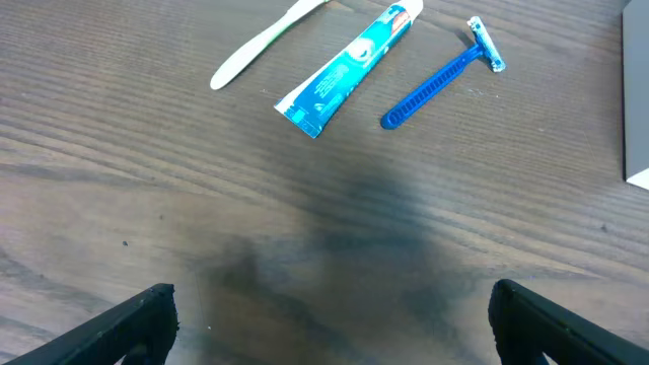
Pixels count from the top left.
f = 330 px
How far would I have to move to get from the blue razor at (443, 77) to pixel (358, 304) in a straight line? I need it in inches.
6

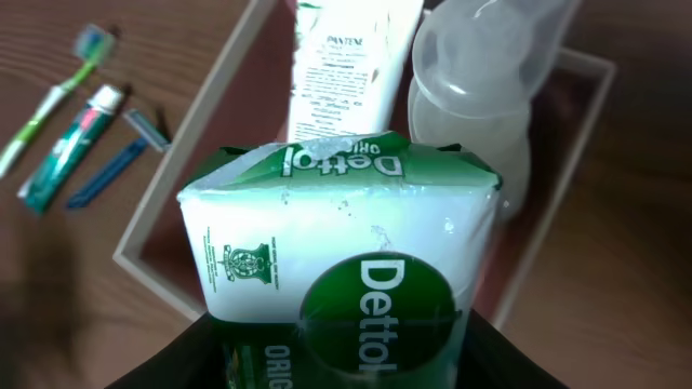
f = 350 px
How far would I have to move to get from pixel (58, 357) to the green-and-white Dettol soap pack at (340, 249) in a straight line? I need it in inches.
14

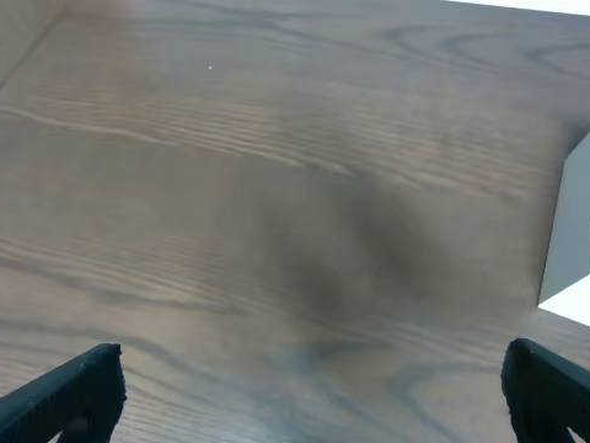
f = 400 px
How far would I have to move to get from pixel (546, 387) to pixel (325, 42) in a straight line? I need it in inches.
22

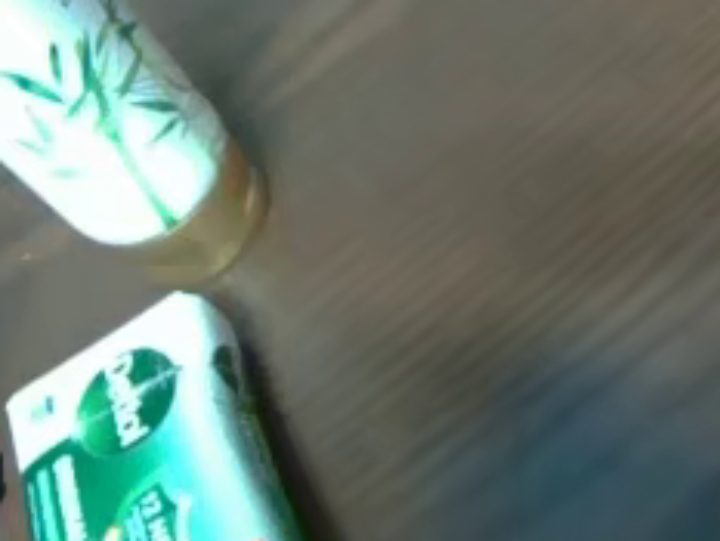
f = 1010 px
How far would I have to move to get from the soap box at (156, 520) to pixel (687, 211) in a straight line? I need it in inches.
6

